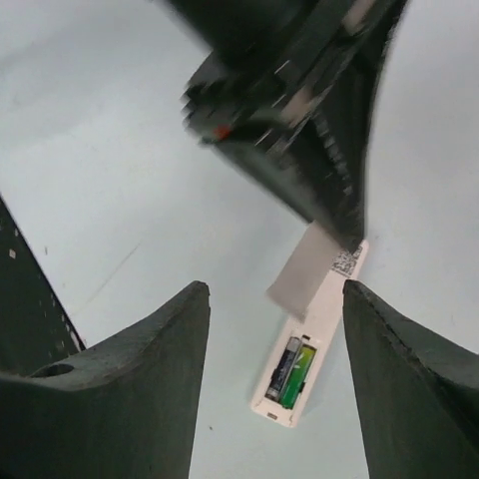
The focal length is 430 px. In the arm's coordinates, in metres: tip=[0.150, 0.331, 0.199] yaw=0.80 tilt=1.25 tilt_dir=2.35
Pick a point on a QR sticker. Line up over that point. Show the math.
QR sticker: pixel (348, 268)
Spot straight below the gripper: (261, 352)
Gap right in the image ~ 0.068 m
Gap up in the image ~ 0.065 m
Image right, in the arm's axes = (cos(yaw), sin(yaw)) = (cos(0.80), sin(0.80)) = (0.697, 0.717)
Image up, in the arm's axes = (-sin(yaw), cos(yaw)) = (-0.717, 0.697)
Move = gap right * image right + gap up * image up = 0.068 * (0.697, 0.717) + 0.065 * (-0.717, 0.697) = (0.001, 0.094) m
Target = tip + move = (0.150, 0.331) + (0.001, 0.094) = (0.151, 0.425) m
Distance to move = sqrt(0.001**2 + 0.094**2) = 0.094 m
Lined up already (within 0.02 m)? 0.094 >= 0.02, so no
